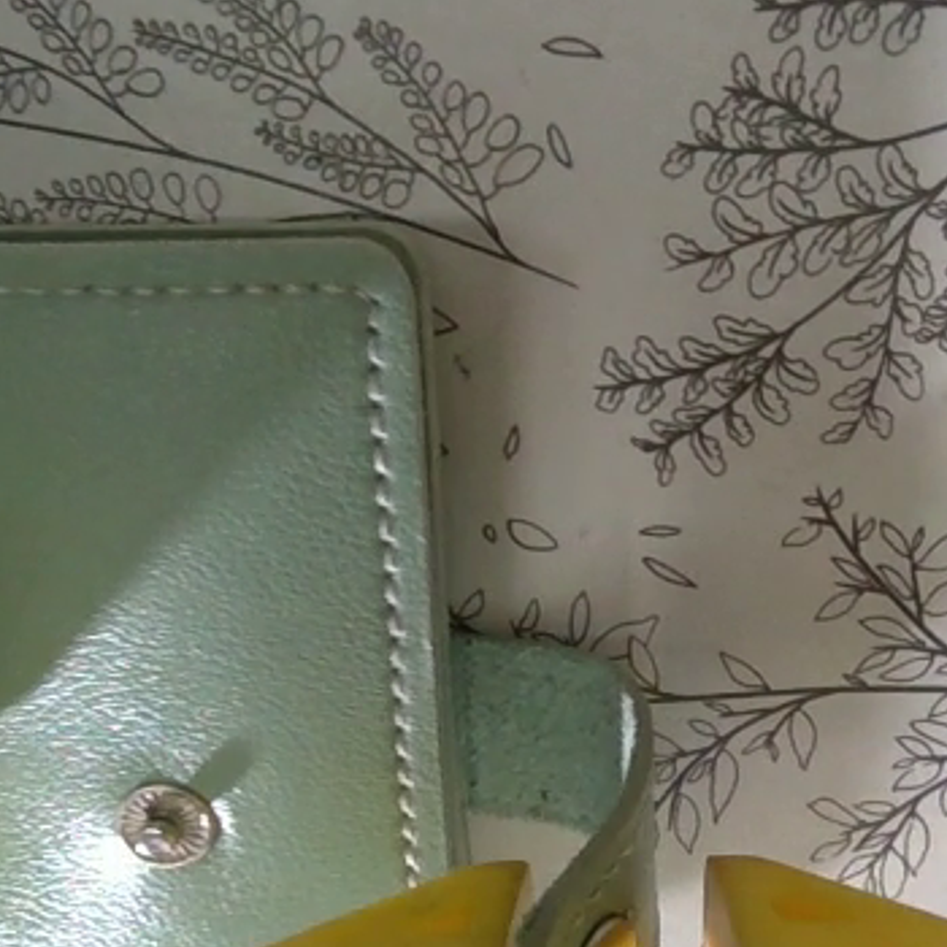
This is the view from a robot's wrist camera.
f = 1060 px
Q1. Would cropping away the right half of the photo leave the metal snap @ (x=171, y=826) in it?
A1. yes

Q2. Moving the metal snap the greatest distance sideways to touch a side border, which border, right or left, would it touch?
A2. right

